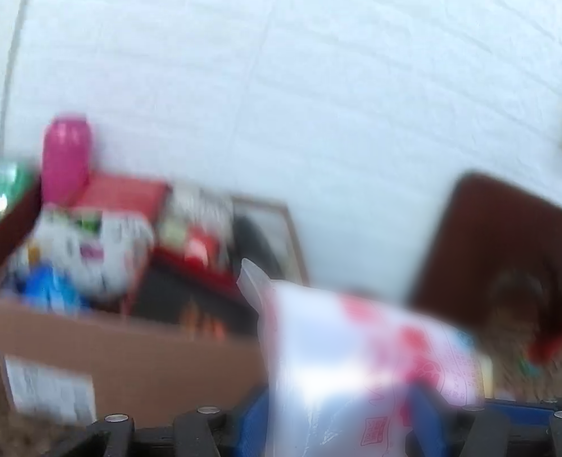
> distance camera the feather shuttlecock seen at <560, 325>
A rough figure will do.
Looks like 20 inches.
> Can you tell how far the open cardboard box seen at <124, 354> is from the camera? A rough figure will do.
The depth is 11 inches.
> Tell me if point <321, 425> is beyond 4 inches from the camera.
yes
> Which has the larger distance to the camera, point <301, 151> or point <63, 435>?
It's point <301, 151>.
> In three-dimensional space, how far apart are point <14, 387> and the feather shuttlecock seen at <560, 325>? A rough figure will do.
Roughly 26 inches in a straight line.
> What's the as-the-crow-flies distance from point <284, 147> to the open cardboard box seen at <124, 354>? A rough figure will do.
Around 14 inches.
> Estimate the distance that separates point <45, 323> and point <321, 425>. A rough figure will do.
Around 9 inches.
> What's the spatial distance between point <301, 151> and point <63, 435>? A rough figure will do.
Roughly 17 inches in a straight line.
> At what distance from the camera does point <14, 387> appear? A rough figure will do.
Roughly 11 inches from the viewpoint.
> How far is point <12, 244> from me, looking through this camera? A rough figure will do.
Point <12, 244> sits about 16 inches away.
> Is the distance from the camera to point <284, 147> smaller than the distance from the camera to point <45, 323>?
no
